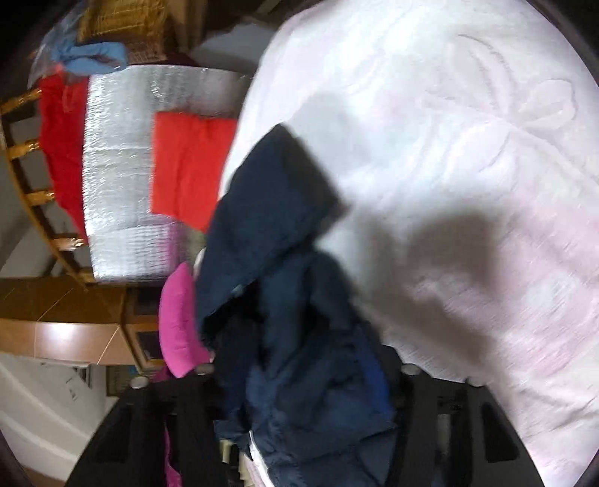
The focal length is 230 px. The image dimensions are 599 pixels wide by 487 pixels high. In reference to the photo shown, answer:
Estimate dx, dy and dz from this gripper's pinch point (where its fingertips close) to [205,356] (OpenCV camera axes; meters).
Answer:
(-0.288, 0.236, 0.467)

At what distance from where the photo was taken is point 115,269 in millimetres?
811

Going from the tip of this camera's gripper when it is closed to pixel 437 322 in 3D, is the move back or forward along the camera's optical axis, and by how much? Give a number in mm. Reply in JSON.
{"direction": "back", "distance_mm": 22}

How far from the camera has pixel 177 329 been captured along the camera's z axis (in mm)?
542

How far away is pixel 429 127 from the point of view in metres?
0.102

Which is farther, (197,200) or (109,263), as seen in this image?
(109,263)

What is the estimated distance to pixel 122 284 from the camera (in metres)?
0.869

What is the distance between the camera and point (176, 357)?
0.543 m

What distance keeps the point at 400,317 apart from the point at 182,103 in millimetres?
892

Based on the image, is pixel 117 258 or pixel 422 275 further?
pixel 117 258

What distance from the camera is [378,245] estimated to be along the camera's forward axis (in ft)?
0.477

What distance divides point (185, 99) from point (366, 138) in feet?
2.603

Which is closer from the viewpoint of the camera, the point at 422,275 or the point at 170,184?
the point at 422,275

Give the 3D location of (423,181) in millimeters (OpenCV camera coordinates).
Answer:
(68, -47, 112)

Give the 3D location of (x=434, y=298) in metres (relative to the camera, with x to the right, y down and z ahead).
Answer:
(0.072, 0.019, 0.110)

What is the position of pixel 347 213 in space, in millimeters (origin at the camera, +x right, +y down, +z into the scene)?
(34, -38, 170)

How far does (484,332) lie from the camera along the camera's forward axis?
0.270 ft

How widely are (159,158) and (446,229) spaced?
2.805 feet

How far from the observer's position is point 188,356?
21.48 inches

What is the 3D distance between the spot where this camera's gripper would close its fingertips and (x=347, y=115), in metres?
0.167

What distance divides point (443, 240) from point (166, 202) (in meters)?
0.879

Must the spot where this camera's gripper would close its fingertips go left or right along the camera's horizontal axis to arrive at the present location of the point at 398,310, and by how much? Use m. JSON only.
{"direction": "right", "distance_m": 0.058}

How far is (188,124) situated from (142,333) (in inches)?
35.66

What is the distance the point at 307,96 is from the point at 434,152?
0.176 meters

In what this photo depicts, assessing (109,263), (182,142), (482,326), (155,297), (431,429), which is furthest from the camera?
(155,297)

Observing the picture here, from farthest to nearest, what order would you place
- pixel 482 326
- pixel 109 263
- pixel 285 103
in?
pixel 109 263, pixel 285 103, pixel 482 326

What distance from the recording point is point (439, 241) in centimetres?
10.6
